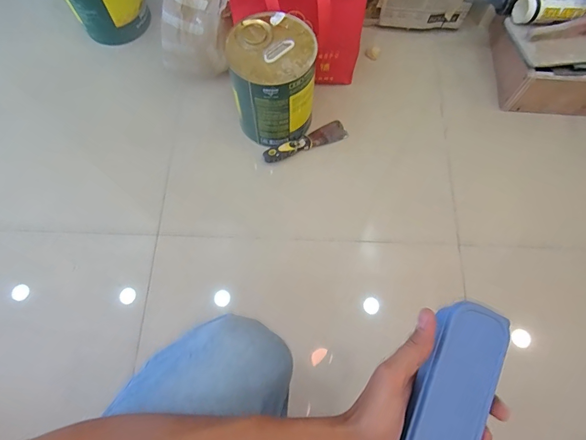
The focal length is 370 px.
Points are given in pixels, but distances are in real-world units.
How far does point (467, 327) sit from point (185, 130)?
689 millimetres

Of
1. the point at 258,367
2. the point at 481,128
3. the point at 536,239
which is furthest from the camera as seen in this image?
the point at 481,128

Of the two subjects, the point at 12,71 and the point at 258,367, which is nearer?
the point at 258,367

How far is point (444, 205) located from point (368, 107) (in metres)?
0.277

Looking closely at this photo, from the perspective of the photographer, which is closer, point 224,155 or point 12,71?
point 224,155

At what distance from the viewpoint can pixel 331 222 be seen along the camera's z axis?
0.750 metres

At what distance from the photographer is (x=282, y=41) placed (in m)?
0.654

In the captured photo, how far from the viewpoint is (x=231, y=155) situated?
2.538 feet

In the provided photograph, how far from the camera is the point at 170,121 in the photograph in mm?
835

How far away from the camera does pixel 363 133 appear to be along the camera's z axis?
81.6 centimetres

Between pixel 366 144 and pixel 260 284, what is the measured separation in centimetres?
37.7

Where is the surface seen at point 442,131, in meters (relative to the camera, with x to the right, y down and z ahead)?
(0.326, -0.194, 0.810)

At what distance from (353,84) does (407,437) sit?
29.45 inches

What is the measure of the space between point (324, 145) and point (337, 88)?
0.493 ft

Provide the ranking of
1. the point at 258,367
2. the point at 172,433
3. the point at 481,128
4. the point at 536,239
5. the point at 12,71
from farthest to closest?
the point at 12,71, the point at 481,128, the point at 536,239, the point at 258,367, the point at 172,433

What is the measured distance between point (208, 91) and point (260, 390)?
0.652 meters

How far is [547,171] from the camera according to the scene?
2.354 feet

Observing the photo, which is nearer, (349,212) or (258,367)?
(258,367)

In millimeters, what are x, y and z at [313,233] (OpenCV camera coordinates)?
(42, 26, 746)

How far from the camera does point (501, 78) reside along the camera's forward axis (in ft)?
2.683

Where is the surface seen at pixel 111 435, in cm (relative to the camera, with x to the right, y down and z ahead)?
(-13.9, 16.5, 28.4)

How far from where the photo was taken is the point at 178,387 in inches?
13.50

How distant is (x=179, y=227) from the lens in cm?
74.0
